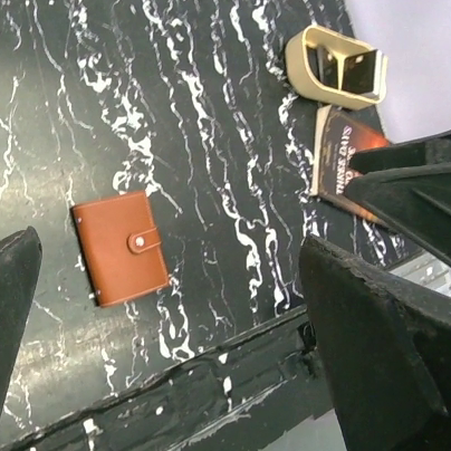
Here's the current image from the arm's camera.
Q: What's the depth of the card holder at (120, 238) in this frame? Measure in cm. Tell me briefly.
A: From the viewpoint of this photo, the card holder at (120, 238) is 43.9 cm away.
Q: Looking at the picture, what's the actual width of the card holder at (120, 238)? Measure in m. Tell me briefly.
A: The estimated width of the card holder at (120, 238) is 0.081 m.
